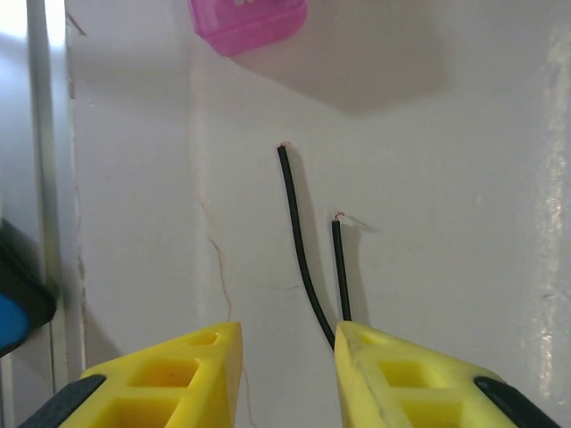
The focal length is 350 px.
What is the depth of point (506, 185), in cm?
12.9
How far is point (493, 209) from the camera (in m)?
0.130
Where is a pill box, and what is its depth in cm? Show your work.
Position in the image: (251, 21)
Endpoints: (194, 28), (299, 28)
Size in the image = 299 - 194 = 105 px
Physical size ≈ 3.8 cm
Distance from the camera = focal length × physical size / size in the image = 350 × 3.8 / 105 = 12.7 cm
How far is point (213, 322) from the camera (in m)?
0.149
